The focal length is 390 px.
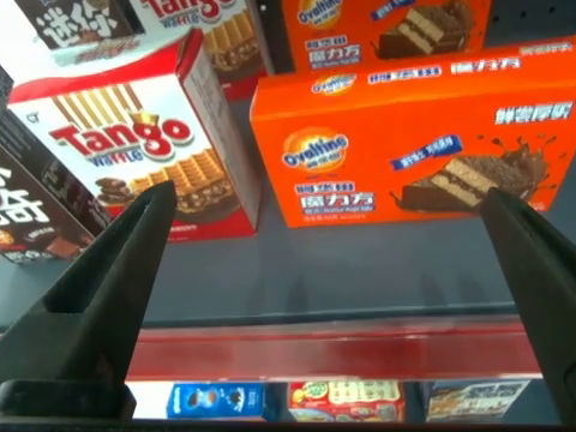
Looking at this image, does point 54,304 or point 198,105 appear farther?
point 198,105

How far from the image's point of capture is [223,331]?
24.7 centimetres

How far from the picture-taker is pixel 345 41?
1.163 ft

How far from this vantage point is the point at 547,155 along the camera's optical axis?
207 millimetres

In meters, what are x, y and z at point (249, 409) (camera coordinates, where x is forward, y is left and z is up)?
(0.524, 0.052, -0.262)

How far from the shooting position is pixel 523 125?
7.64 inches

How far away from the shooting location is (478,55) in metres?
0.197

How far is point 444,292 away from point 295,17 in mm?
260

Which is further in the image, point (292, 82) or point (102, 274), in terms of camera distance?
point (292, 82)

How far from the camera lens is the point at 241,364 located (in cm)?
25.2

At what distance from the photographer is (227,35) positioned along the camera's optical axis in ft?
1.140

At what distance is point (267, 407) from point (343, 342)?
365 mm

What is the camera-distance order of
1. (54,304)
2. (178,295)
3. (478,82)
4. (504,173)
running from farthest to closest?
1. (178,295)
2. (504,173)
3. (478,82)
4. (54,304)

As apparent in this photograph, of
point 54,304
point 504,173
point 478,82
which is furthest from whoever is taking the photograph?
point 504,173

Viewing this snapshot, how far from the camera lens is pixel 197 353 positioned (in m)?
0.254

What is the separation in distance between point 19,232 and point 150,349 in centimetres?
12.7

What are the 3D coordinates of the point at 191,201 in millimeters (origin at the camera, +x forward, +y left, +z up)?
(254, 62, 10)

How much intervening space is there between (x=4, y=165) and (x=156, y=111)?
0.352ft

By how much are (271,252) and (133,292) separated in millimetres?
176

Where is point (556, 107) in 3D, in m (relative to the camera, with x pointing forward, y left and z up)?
(0.184, -0.130, 0.053)

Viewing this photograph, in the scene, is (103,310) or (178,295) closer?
(103,310)

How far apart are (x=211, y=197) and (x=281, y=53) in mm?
209

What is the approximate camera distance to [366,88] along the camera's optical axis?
0.202m
